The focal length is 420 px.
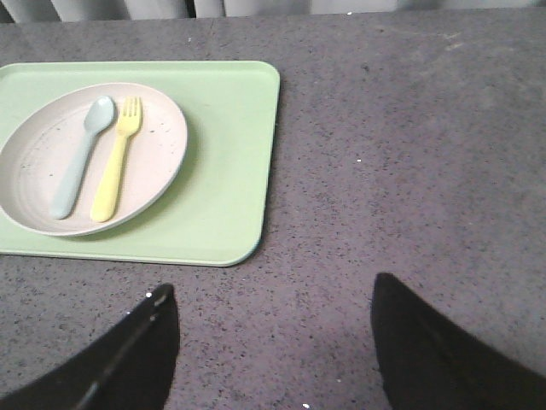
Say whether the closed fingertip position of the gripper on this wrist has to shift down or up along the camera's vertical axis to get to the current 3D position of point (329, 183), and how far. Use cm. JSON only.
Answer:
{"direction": "up", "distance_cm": 4.3}

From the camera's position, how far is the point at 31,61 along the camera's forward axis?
56.6cm

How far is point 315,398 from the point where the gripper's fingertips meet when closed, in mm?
223

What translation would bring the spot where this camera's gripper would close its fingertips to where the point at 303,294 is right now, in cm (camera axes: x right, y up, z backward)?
(2.4, -5.0, -23.3)

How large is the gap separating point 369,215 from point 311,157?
0.09 meters

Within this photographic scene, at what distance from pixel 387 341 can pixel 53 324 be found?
0.34 m

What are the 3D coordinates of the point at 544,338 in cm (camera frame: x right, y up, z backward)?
(20.3, -10.6, -31.2)

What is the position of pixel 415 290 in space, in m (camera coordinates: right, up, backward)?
(0.117, -0.077, -0.342)

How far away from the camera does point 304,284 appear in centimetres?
35.3

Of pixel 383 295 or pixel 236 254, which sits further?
pixel 236 254

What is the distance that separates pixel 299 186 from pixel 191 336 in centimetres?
16.8

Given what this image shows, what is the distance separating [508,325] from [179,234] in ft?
0.92

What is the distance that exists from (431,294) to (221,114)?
11.20 inches

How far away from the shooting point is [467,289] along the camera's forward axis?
1.109 feet

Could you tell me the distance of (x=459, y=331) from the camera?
0.08 meters

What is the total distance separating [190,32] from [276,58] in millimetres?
136

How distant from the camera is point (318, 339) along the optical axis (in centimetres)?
32.8

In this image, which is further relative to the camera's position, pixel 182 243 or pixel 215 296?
pixel 182 243

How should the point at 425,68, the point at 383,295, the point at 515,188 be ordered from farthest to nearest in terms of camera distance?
the point at 425,68, the point at 515,188, the point at 383,295

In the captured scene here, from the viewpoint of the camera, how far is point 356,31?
53.6cm

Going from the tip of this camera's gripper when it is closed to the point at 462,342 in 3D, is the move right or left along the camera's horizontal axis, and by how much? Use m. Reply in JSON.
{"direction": "right", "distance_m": 0.033}

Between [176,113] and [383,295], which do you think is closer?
[383,295]

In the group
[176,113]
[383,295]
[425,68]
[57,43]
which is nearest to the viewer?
[383,295]

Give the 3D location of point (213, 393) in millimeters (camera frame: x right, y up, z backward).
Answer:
(-42, -147, -314)

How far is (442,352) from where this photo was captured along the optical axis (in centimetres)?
7.5

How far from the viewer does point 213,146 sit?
0.45 m

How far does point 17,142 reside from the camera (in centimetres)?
45.2
